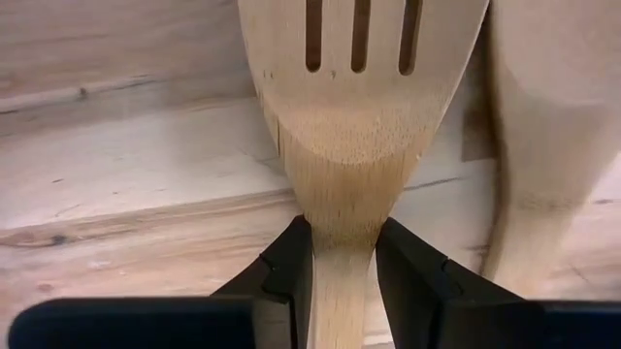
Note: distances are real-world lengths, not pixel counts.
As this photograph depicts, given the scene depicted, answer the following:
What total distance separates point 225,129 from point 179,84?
17 mm

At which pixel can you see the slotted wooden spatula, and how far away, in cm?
(361, 107), 7.8 cm

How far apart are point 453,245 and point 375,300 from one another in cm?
3.9

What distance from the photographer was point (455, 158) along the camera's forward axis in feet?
0.321

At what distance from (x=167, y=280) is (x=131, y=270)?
1.4cm

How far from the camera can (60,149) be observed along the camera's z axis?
97 mm

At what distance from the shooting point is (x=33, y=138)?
3.75 inches

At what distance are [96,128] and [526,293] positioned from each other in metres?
0.166

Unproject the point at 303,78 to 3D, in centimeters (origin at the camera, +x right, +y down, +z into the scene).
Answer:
(-0.2, -2.4, 7.6)

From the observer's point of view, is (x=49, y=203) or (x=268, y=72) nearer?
(x=268, y=72)

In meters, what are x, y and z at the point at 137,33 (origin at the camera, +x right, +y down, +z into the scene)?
(-0.046, -0.037, 0.081)

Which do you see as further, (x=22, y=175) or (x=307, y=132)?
(x=22, y=175)

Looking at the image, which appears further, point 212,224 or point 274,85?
point 212,224

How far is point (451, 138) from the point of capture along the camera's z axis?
95 millimetres

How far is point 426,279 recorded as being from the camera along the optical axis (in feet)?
0.207

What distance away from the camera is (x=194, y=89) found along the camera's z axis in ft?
0.289

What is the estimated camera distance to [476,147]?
9.6 centimetres

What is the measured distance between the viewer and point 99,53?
0.083 meters
